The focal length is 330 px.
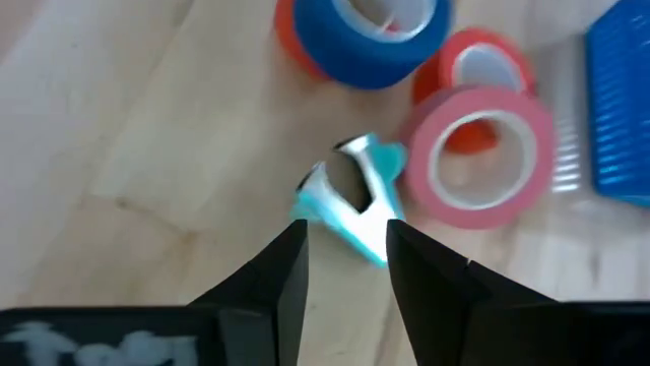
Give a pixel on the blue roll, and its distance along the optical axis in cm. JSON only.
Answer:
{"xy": [366, 36], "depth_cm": 12.0}

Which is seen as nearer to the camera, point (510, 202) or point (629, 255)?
point (510, 202)

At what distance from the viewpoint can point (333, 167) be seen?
0.155 metres

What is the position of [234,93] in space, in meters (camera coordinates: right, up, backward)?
(-0.040, 0.040, -0.147)

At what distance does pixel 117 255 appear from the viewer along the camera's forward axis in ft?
0.396

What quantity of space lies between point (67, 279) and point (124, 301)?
0.066ft

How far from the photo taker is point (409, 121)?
14.2 cm

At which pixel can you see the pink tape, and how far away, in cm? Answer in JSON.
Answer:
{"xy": [476, 153], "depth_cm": 18.1}

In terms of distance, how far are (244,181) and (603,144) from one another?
0.223 meters

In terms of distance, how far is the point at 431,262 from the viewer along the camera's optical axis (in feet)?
0.246

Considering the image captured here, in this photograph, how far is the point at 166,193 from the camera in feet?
0.427

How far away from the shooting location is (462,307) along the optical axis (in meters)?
0.062

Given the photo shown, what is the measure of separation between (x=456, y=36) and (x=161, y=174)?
15.1 centimetres

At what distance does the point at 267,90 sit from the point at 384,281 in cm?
10.3

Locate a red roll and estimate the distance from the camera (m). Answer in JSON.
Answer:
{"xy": [477, 65], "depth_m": 0.168}

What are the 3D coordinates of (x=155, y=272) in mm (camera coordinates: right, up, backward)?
(-63, -34, -124)

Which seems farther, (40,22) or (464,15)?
(464,15)

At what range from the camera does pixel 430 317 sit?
0.076 meters

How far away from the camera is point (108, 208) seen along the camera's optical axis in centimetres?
12.3

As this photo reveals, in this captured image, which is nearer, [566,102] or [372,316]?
[372,316]

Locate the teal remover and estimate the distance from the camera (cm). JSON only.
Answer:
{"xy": [374, 219], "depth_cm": 13.6}
